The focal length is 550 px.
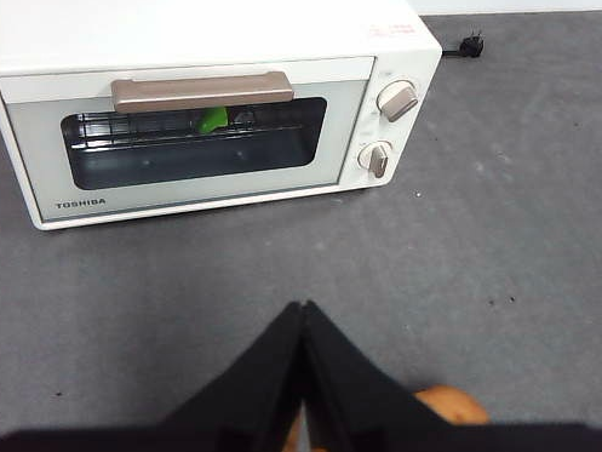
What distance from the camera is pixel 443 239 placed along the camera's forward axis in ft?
1.99

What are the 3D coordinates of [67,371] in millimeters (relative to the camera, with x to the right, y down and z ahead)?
(-193, 120, 460)

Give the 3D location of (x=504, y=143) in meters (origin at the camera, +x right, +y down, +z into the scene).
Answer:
(0.269, -0.109, 0.727)

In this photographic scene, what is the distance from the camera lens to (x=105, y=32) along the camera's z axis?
0.41m

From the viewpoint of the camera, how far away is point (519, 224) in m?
0.64

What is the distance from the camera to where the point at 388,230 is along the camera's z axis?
604 mm

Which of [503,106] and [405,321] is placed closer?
[405,321]

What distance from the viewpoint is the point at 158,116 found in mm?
473

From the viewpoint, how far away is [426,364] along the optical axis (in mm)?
511

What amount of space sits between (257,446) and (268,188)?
1.611 feet

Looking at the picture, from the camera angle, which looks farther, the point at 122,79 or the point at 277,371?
the point at 122,79

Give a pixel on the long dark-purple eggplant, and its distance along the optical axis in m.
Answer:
(215, 118), 0.485 m

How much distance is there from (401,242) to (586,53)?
56.1 centimetres

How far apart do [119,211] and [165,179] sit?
5.6 cm

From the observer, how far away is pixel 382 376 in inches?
3.69

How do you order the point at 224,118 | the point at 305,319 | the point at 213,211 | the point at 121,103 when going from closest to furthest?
the point at 305,319 → the point at 121,103 → the point at 224,118 → the point at 213,211

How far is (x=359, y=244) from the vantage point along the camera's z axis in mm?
587

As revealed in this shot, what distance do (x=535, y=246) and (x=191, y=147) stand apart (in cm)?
39.3
